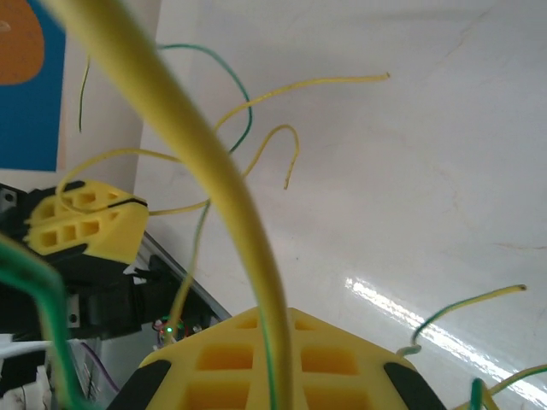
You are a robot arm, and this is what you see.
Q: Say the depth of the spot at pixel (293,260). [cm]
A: 36.8 centimeters or so.
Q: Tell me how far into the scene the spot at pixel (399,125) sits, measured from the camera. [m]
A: The camera is 0.281 meters from the spot at pixel (399,125).
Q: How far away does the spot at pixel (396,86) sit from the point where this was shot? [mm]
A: The spot at pixel (396,86) sits about 282 millimeters away.
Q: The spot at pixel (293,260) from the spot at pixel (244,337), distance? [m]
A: Estimated: 0.299 meters.
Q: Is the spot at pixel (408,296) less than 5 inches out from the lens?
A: No.
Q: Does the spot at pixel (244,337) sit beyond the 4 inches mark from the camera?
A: No.
